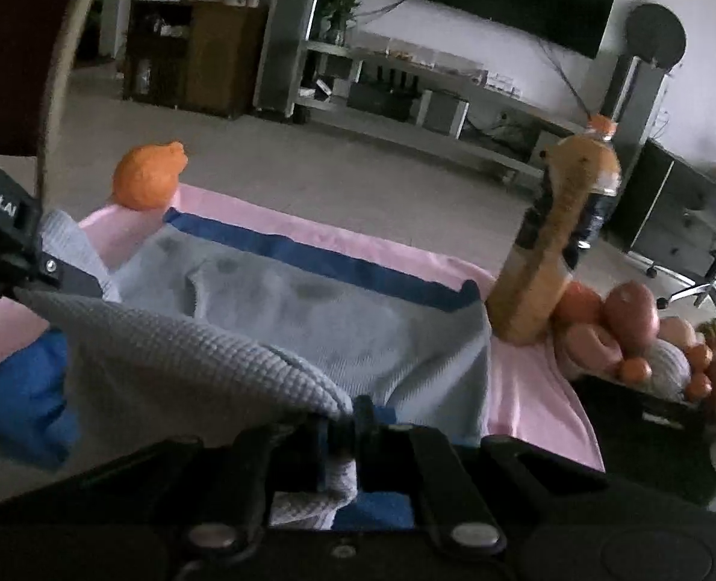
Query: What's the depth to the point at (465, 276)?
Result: 0.64 m
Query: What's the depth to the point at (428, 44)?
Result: 2.09 m
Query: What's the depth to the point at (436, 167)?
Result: 2.25 m
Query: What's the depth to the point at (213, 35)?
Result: 1.95 m
